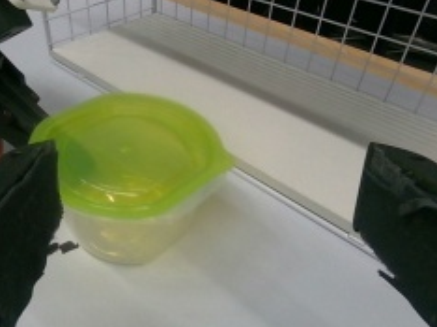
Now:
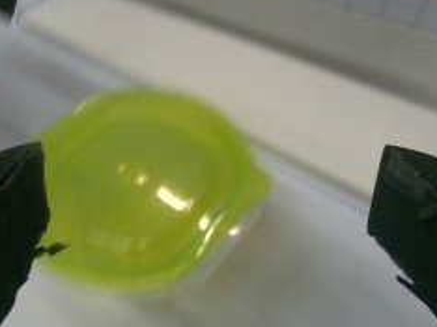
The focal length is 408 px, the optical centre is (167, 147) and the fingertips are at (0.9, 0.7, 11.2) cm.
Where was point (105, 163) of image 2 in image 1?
[104, 143]
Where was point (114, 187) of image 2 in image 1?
[109, 160]
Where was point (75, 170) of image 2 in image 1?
[80, 145]
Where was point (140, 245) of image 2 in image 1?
[122, 199]
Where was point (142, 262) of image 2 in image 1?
[124, 209]
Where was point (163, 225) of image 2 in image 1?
[143, 188]
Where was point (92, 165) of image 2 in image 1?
[94, 143]
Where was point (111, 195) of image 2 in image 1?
[104, 165]
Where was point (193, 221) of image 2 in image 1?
[167, 186]
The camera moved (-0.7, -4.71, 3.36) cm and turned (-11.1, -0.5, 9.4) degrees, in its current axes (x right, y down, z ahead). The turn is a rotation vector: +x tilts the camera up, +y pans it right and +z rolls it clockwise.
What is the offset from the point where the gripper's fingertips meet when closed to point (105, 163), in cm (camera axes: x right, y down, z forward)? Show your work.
Same point in image 1: (104, 143)
Lens distortion: small
Without the rotation = (104, 143) rotated by (11.1, 0.5, -9.4) degrees = (100, 74)
Shift in y = 74 - 163 = -89 px
Pixels from centre = 74 - 147 = -73 px
Depth = (focal length * move down - pixels from centre * move ahead) / shift = (408 * (-4.71) - (-73) * 3.36) / (-89) = (-1921.68 - (-245.28)) / (-89) = -1676.4 / (-89) = 18.8 cm
Right of the camera = (x - centre x) * depth / focal length = (105 - 167) * 18.8 / 408 = -2.9 cm
Down from the camera = (y - centre y) * depth / focal length = (163 - 147) * 18.8 / 408 = 0.7 cm
From the fingertips = (right, down, depth) - fingertips = (-2.9, 0.7, 18.8) - (0.9, 0.7, 11.2) = (-3.8, 0.0, 7.6) cm
If I closed now, would that point be between the fingertips? no
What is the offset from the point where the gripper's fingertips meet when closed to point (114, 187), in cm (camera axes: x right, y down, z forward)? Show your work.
Same point in image 1: (109, 160)
Lens distortion: small
Without the rotation = (109, 160) rotated by (11.1, 0.5, -9.4) degrees = (108, 90)
Shift in y = 90 - 187 = -97 px
Pixels from centre = 90 - 147 = -57 px
Depth = (focal length * move down - pixels from centre * move ahead) / shift = (408 * (-4.71) - (-57) * 3.36) / (-97) = (-1921.68 - (-191.52)) / (-97) = -1730.16 / (-97) = 17.8 cm
Right of the camera = (x - centre x) * depth / focal length = (114 - 167) * 17.8 / 408 = -2.3 cm
Down from the camera = (y - centre y) * depth / focal length = (187 - 147) * 17.8 / 408 = 1.7 cm
From the fingertips = (right, down, depth) - fingertips = (-2.3, 1.7, 17.8) - (0.9, 0.7, 11.2) = (-3.2, 1.0, 6.6) cm
If I closed now, would that point be between the fingertips? no
